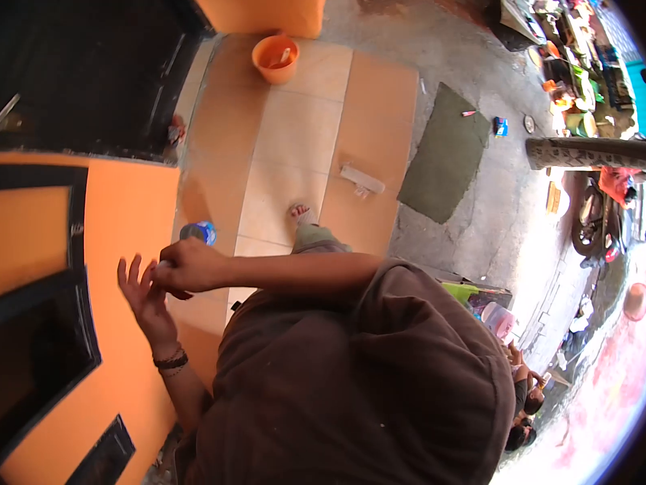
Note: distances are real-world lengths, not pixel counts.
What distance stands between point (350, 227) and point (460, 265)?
0.777m

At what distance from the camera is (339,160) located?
1194 mm

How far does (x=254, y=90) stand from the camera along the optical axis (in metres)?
1.144

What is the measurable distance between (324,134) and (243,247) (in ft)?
2.368

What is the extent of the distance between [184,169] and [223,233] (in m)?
0.428

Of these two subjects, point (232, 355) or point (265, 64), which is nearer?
point (232, 355)

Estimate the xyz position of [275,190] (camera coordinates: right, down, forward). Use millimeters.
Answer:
(-235, -259, 1220)

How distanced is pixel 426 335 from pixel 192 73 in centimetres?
156.2

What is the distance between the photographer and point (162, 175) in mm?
956

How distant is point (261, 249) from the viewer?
4.169 feet

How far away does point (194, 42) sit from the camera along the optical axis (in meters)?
0.919

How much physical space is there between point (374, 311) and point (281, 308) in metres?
0.125

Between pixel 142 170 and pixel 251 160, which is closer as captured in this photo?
pixel 142 170

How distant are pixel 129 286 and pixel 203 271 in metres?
0.160

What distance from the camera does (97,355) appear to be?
0.624 metres

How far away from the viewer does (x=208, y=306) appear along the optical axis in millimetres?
1294

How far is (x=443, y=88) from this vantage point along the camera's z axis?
118.6cm

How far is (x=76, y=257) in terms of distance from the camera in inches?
19.64

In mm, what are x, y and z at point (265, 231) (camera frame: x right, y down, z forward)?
(-296, -57, 1255)

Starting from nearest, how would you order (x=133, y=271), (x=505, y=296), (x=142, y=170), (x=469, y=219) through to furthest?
(x=133, y=271) → (x=142, y=170) → (x=505, y=296) → (x=469, y=219)

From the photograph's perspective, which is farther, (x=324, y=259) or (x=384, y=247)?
(x=384, y=247)

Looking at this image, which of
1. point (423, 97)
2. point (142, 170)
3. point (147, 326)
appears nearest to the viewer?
point (147, 326)

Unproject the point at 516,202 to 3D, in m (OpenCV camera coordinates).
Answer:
(1.448, -0.278, 1.415)
